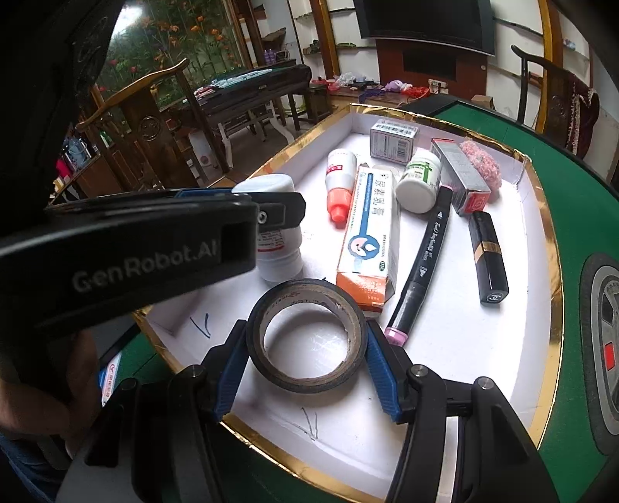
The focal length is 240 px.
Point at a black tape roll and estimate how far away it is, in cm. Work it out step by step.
Pixel: (293, 292)
Edge pixels: (246, 344), (366, 328)
Size in pixels = √((366 - 246)² + (344 - 328)²) = 121 px
True size ≈ 5.8 cm
Depth = focal length × true size / size in pixels = 240 × 5.8 / 121 = 11.5 cm
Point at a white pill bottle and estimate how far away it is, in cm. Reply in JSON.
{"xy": [278, 255], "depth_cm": 13.7}
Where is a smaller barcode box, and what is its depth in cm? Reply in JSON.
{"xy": [392, 138], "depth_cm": 20.2}
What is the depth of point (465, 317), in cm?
12.3
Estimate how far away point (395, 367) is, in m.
0.08
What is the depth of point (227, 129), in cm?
173.2
